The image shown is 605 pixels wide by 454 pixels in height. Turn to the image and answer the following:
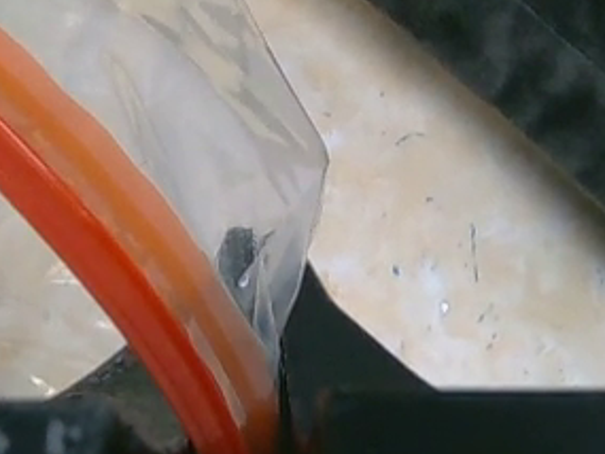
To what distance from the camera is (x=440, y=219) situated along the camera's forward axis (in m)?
0.355

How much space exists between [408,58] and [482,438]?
13.43 inches

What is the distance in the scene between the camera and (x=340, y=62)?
35.0cm

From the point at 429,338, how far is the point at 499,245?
54 millimetres

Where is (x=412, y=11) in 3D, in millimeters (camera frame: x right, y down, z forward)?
(41, -80, 302)

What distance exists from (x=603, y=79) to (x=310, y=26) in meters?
0.120

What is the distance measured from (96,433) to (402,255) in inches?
12.33

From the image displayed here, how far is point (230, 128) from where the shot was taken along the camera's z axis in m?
0.324

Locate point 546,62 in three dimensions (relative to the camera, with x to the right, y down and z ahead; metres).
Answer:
(0.091, -0.062, 0.307)

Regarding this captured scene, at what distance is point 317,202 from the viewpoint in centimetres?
33.3

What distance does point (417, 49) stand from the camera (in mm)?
366

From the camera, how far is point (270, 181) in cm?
32.7

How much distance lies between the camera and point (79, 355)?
0.948ft

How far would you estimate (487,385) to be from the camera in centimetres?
34.8

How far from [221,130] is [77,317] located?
8.9 cm

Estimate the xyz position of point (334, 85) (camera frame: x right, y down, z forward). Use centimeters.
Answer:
(1.3, -6.0, 34.7)

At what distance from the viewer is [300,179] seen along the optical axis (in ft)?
1.089
